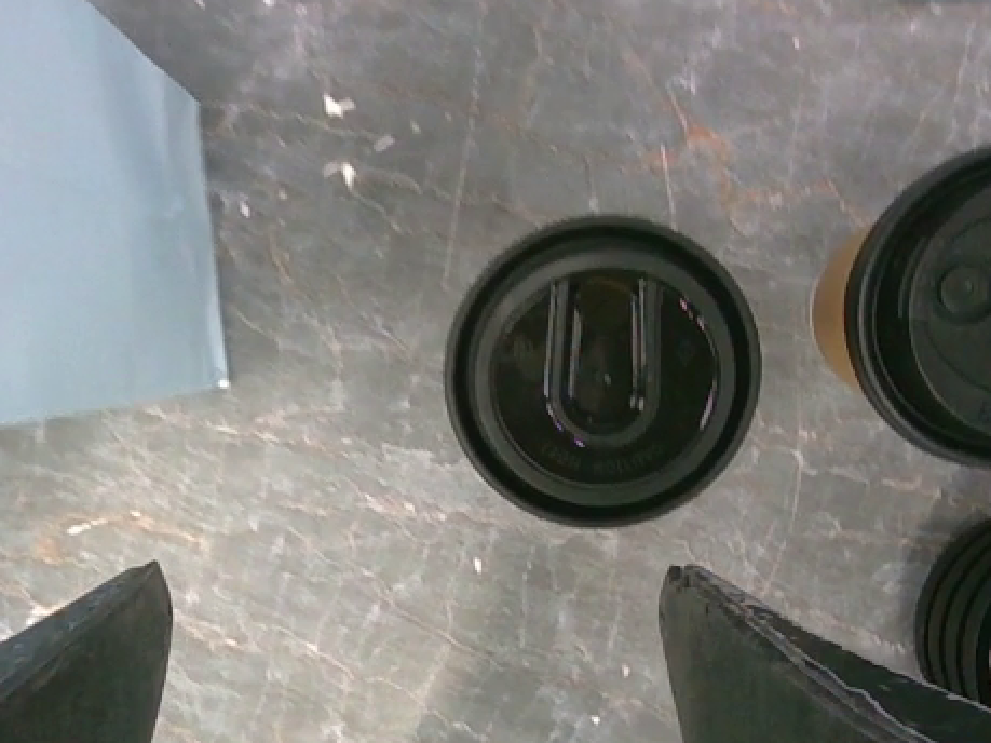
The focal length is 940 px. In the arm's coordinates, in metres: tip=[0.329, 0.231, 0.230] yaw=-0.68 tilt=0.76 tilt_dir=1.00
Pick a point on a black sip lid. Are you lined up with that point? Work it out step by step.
Black sip lid: at (601, 353)
Going straight down, the gripper lands at: (478, 450)
Gap right in the picture ≈ 0.038 m
Gap up in the picture ≈ 0.037 m
Picture right, in the arm's axes = (cos(yaw), sin(yaw)) = (cos(-0.68), sin(-0.68)) = (0.778, -0.629)
Picture up, in the arm's axes = (-sin(yaw), cos(yaw)) = (0.629, 0.778)
Move = gap right × picture right + gap up × picture up = 0.038 × (0.778, -0.629) + 0.037 × (0.629, 0.778) = (0.053, 0.005) m
New position = tip + move = (0.329, 0.231) + (0.053, 0.005) = (0.382, 0.236) m
Distance to move = √(0.053² + 0.005²) = 0.053 m
Lined up (within 0.02 m)? 0.053 ≥ 0.02, so no
